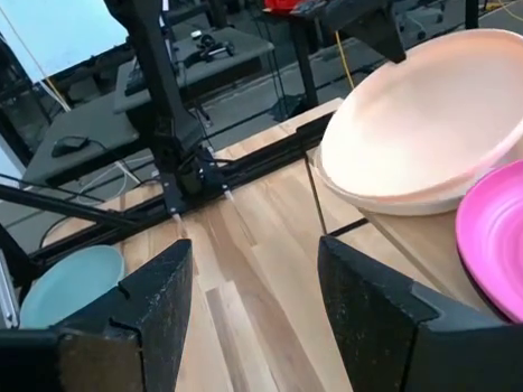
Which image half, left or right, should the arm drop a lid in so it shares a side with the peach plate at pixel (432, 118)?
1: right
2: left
1
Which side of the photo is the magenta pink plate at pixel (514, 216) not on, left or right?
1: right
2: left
2
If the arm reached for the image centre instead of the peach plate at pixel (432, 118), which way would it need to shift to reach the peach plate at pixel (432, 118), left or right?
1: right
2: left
1
